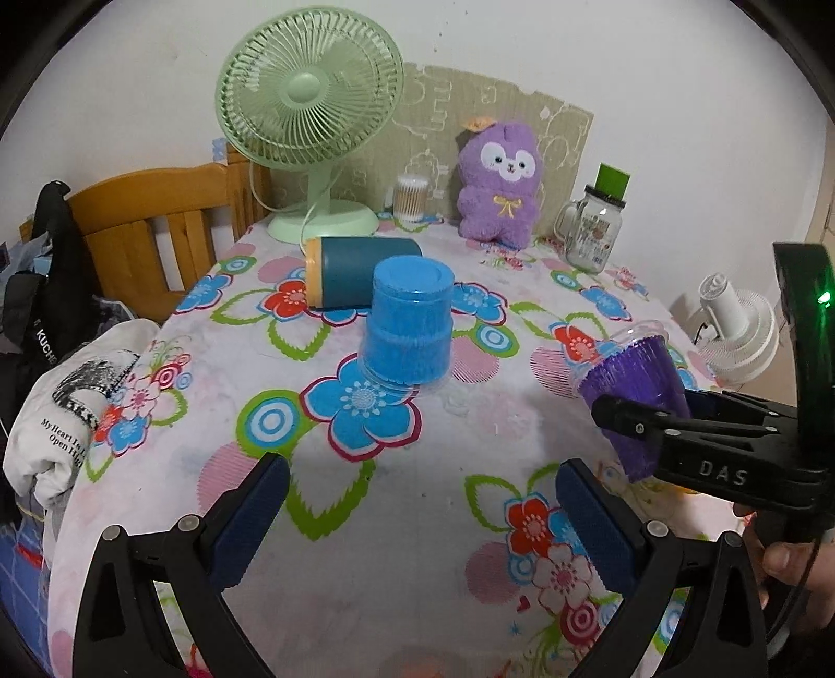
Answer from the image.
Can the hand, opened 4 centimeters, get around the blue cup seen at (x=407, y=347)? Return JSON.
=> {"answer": false}
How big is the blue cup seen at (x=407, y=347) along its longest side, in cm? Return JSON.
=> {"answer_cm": 9.1}
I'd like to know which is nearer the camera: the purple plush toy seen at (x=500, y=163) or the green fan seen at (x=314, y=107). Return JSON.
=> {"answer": "green fan"}
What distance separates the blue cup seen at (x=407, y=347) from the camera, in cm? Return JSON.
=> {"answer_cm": 21.1}
